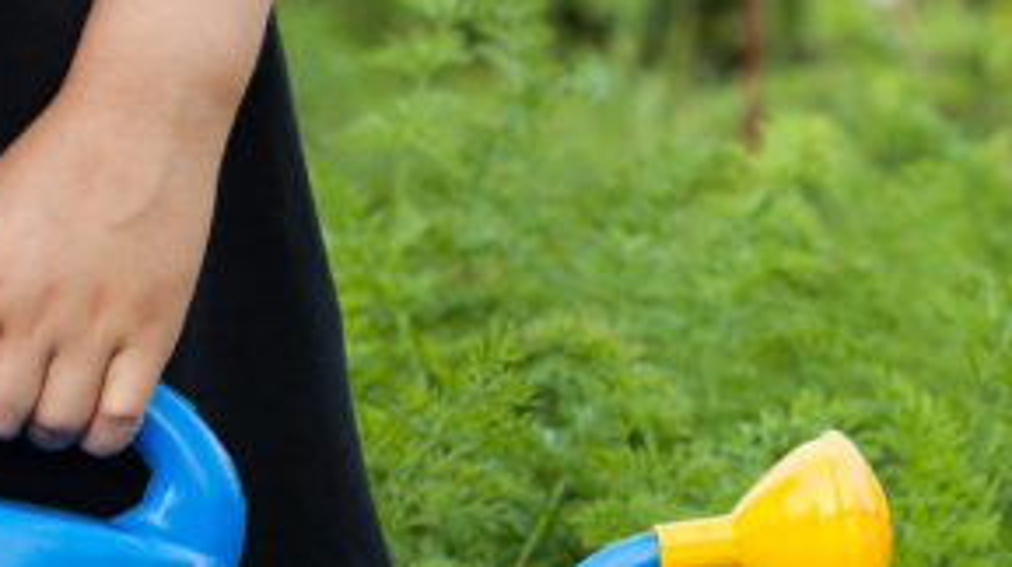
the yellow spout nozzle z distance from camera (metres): 1.2
